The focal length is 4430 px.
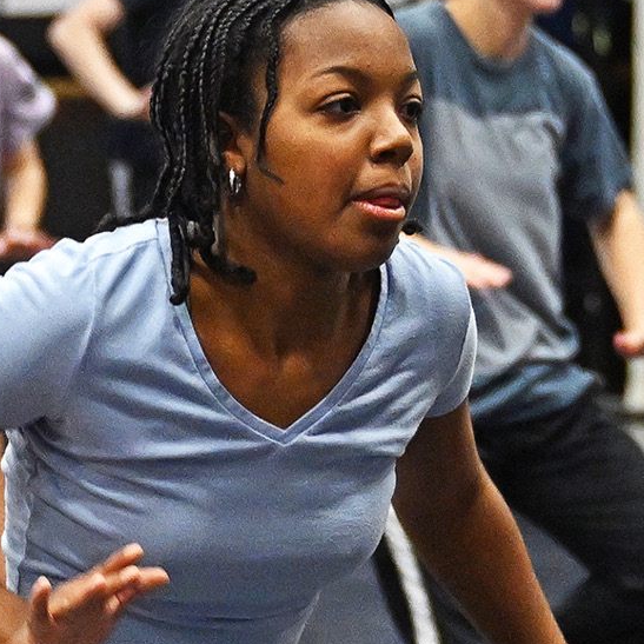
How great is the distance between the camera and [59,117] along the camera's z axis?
50.6 ft

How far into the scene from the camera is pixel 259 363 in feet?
11.5

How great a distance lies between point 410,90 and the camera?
3427mm

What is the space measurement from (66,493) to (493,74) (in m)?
3.25

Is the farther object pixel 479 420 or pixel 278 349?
pixel 479 420

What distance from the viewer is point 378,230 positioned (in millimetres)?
3342

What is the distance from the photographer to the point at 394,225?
11.0 feet

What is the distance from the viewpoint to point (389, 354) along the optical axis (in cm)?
360

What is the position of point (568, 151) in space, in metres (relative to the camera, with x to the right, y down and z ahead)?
(0.39, -0.27, 7.01)

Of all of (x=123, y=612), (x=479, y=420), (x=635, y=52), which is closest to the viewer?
(x=123, y=612)

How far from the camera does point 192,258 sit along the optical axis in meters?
3.47

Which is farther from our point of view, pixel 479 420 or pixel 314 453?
pixel 479 420

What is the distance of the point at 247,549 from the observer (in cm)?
346

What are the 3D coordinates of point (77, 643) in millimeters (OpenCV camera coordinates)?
(-177, 232, 3186)

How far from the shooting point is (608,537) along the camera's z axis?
6.67 m

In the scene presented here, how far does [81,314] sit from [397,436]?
1.20 ft

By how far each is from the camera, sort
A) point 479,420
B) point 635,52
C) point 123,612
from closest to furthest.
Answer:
point 123,612, point 479,420, point 635,52

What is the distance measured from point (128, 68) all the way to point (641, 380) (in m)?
2.64

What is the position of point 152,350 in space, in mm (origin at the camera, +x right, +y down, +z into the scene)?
(-130, 22, 3406)

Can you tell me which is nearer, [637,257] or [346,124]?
[346,124]

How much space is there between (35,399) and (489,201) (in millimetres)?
3280

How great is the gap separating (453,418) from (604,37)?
1151 centimetres

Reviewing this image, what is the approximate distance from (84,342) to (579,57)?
12086 millimetres
